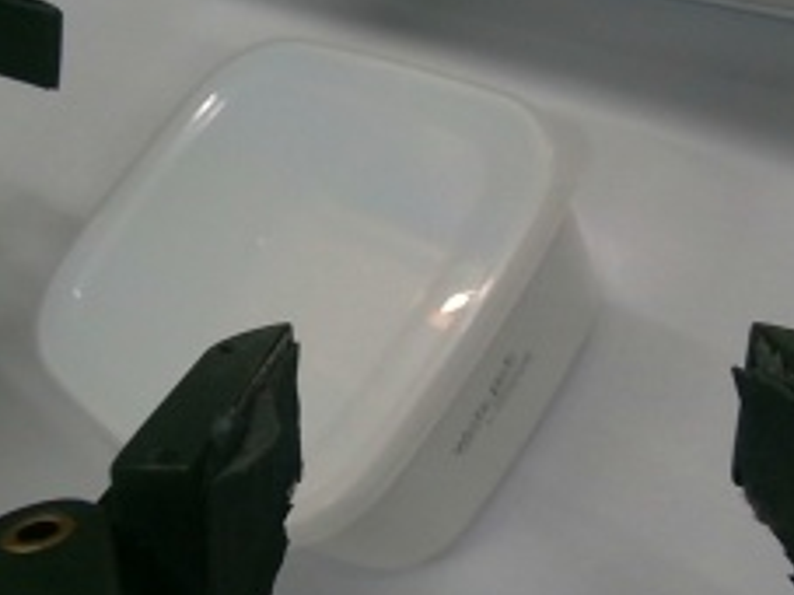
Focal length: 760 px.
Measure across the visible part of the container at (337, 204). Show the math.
Real size ≈ 13.0 cm
Opposite edges: (137, 164), (544, 404)
Size in the image = √((544 − 137)² + (404 − 164)²) = 472 px
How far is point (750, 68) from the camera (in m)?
0.224
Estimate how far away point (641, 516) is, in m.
0.181
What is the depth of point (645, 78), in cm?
23.8
